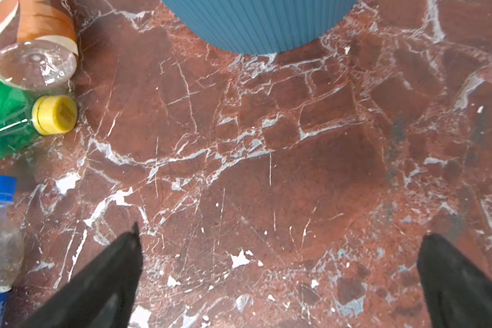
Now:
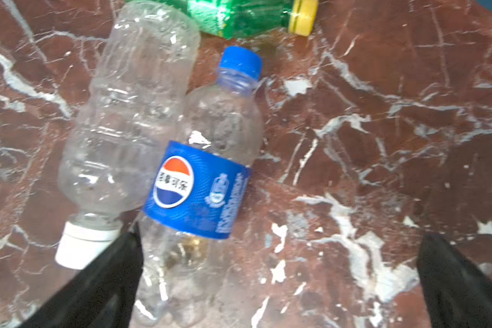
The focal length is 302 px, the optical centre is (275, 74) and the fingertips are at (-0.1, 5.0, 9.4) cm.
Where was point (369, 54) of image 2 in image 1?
[129, 127]
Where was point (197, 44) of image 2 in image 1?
out of view
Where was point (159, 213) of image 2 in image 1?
out of view
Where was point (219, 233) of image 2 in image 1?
out of view
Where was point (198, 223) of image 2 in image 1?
out of view
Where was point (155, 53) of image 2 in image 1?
out of view
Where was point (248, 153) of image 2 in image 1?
out of view
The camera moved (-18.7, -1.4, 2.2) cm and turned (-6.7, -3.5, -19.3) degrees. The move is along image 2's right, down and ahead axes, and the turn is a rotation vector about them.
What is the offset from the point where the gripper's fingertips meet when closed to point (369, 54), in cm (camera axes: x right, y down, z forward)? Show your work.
Match in image 1: (129, 127)
Lens distortion: small
Without the rotation = (129, 127) rotated by (6.7, 3.5, 19.3) degrees = (148, 45)
Shift in x = 148 - 369 = -221 px
Pixels from centre = 148 - 275 = -127 px
Depth = (focal length * move right - pixels from centre * move ahead) / shift = (302 * (-18.7) - (-127) * 2.2) / (-221) = (-5647.4 - (-279.4)) / (-221) = -5368 / (-221) = 24.3 cm
Right of the camera = (x - centre x) * depth / focal length = (369 - 275) * 24.3 / 302 = 7.6 cm
Down from the camera = (y - centre y) * depth / focal length = (54 - 74) * 24.3 / 302 = -1.6 cm
From the fingertips = (right, down, depth) - fingertips = (7.6, -1.6, 24.3) - (-0.1, 5.0, 9.4) = (7.7, -6.6, 14.9) cm
Would the fingertips close on that exact spot? no
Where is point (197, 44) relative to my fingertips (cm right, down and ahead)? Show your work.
Match in image 1: out of view, so can't triangulate
Estimated depth ≈ 23.7 cm
Right of the camera ≈ -6.1 cm
Down from the camera ≈ -2.2 cm
From the fingertips = (right, down, depth) - fingertips = (-6.1, -2.2, 23.7) - (-0.1, 5.0, 9.4) = (-6.0, -7.2, 14.3) cm
Would the fingertips close on that exact spot? no
